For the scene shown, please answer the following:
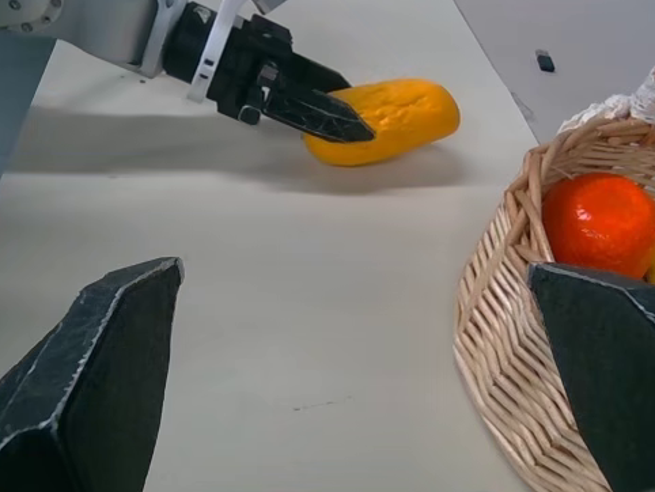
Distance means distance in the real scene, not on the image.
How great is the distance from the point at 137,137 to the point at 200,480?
8.94 inches

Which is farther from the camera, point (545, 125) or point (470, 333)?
point (545, 125)

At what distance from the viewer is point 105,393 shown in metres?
0.067

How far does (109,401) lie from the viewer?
6.8 cm

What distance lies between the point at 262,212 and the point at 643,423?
0.916 ft

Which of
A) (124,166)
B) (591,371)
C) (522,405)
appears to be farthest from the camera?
(124,166)

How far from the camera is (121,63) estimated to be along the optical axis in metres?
0.312

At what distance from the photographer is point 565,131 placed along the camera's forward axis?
27.5cm

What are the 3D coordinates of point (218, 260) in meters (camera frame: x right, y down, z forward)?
(-0.063, 0.008, 0.308)

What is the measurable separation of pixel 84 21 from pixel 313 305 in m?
0.204

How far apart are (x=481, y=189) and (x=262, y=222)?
0.163 metres

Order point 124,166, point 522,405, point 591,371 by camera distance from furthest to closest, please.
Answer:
point 124,166 > point 522,405 > point 591,371

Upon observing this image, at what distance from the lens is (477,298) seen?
0.870ft

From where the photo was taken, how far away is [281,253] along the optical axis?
1.049ft

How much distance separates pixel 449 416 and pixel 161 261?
218mm

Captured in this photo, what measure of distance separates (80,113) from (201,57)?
116 millimetres

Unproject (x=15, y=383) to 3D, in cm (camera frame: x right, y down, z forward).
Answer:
(-3.6, 1.6, 6.2)

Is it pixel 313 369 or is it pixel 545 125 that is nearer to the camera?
pixel 313 369

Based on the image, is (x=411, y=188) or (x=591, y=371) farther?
(x=411, y=188)

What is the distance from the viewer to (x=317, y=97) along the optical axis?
12.94 inches

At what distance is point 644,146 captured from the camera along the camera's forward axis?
0.294 meters

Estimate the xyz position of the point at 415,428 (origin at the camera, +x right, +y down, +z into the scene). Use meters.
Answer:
(0.043, 0.089, 0.267)

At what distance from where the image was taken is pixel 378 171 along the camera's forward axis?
0.379 m
